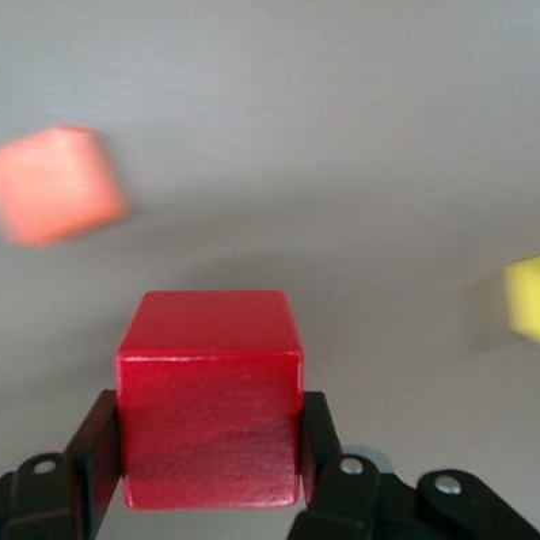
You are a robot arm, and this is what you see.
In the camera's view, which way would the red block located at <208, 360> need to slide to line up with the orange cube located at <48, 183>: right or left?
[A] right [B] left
B
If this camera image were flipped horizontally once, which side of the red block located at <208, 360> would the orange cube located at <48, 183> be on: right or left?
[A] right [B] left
A
